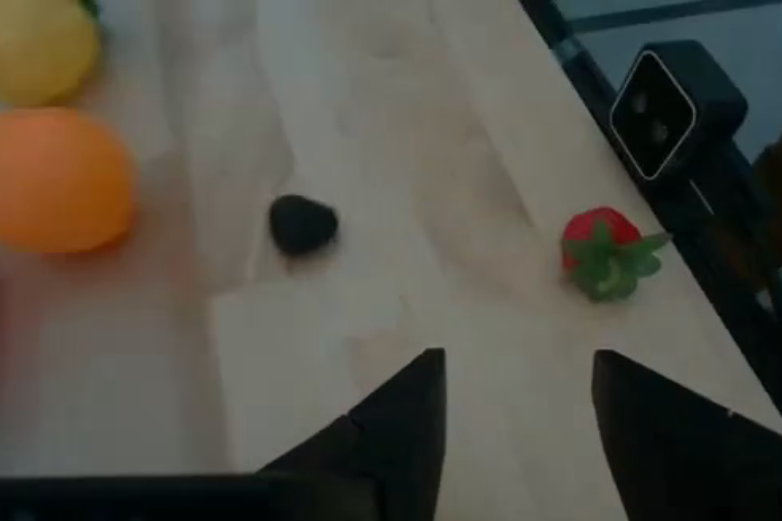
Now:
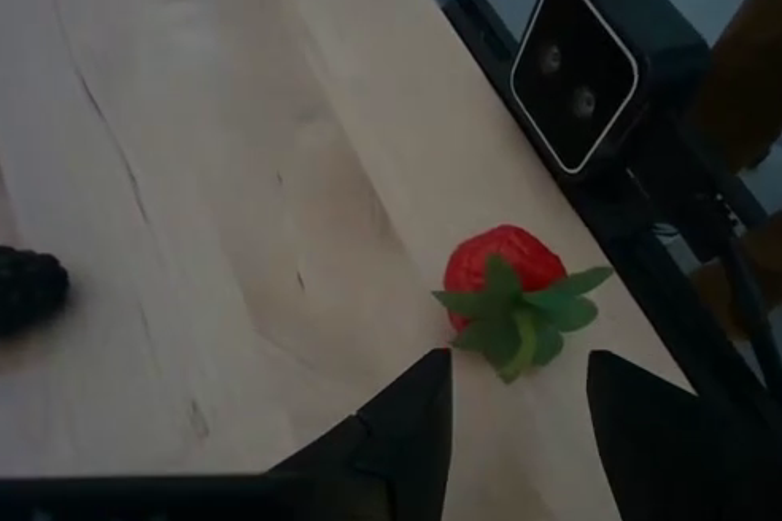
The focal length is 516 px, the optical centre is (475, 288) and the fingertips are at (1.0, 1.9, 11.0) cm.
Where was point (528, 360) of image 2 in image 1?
[613, 291]
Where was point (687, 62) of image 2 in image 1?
[729, 109]
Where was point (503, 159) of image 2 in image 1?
[600, 170]
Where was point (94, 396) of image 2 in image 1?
[351, 290]
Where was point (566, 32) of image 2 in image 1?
[650, 87]
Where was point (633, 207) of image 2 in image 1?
[692, 205]
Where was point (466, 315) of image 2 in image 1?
[576, 258]
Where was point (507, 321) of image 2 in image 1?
[602, 262]
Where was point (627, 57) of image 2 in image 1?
[688, 104]
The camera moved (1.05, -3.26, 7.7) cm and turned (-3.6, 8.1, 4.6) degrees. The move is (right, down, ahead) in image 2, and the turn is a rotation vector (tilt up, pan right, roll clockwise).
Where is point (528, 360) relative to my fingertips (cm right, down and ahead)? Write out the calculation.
Same point in image 1: (613, 291)
Lens distortion: small
Without the rotation = (613, 291) rotated by (3.6, -8.1, -4.6) degrees = (536, 251)
Shift in y = 251 - 360 = -109 px
Pixels from centre = 251 - 288 = -37 px
Depth = (focal length × move down - pixels from centre × move ahead) / shift = (516 × (-3.26) - (-37) × 7.7) / (-109) = (-1682.16 - (-284.9)) / (-109) = -1397.26 / (-109) = 12.8 cm
Right of the camera = (x - centre x) × depth / focal length = (528 - 475) × 12.8 / 516 = 1.3 cm
Down from the camera = (y - centre y) × depth / focal length = (360 - 288) × 12.8 / 516 = 1.8 cm
Offset = (right, down, depth) - fingertips = (1.3, 1.8, 12.8) - (1.0, 1.9, 11.0) = (0.3, -0.1, 1.8) cm
Would closing now pinch that exact spot? no
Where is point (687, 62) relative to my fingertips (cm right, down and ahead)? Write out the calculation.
Same point in image 1: (729, 109)
Lens distortion: small
Without the rotation = (729, 109) rotated by (3.6, -8.1, -4.6) degrees = (633, 66)
Shift in x = 633 - 687 = -54 px
Pixels from centre = 633 - 475 = 158 px
Depth = (focal length × move right - pixels from centre × move ahead) / shift = (516 × 1.05 - 158 × 7.7) / (-54) = (541.8 - 1216.6) / (-54) = -674.8 / (-54) = 12.5 cm
Right of the camera = (x - centre x) × depth / focal length = (687 - 475) × 12.5 / 516 = 5.1 cm
Down from the camera = (y - centre y) × depth / focal length = (62 - 288) × 12.5 / 516 = -5.5 cm
Offset = (right, down, depth) - fingertips = (5.1, -5.5, 12.5) - (1.0, 1.9, 11.0) = (4.1, -7.4, 1.5) cm
Would closing now pinch that exact spot? no
